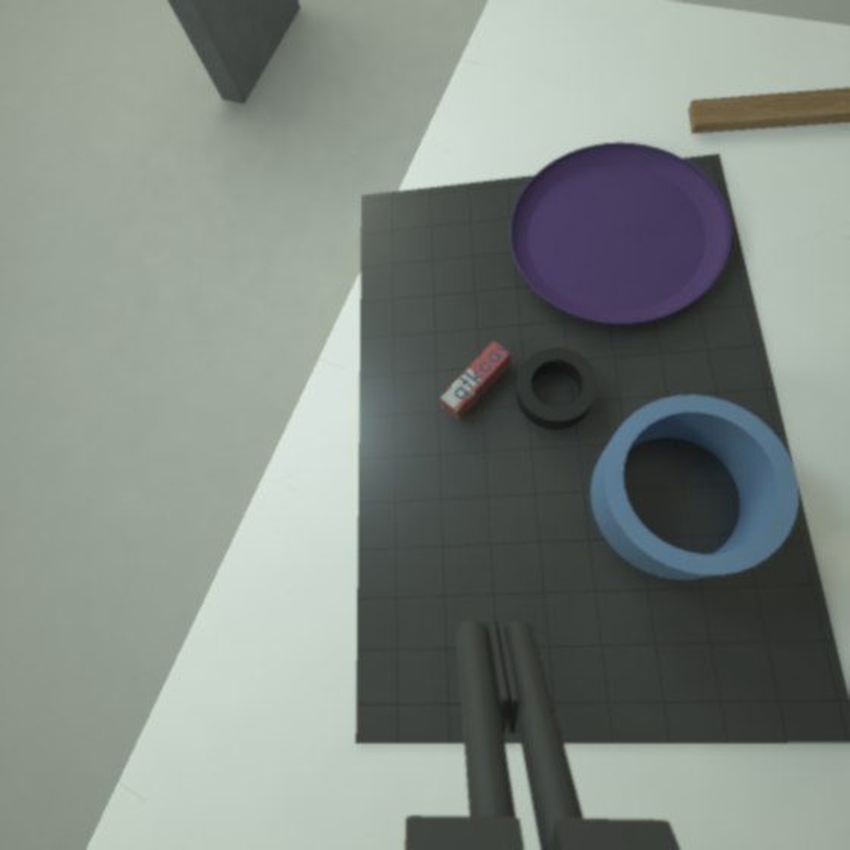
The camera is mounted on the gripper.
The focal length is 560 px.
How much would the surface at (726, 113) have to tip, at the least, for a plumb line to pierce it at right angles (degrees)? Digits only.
0
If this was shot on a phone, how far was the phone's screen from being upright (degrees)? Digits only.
70
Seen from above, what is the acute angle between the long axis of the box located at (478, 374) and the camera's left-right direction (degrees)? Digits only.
47
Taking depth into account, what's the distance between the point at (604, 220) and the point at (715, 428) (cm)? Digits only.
17
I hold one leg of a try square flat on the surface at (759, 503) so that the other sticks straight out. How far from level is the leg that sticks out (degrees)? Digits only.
0
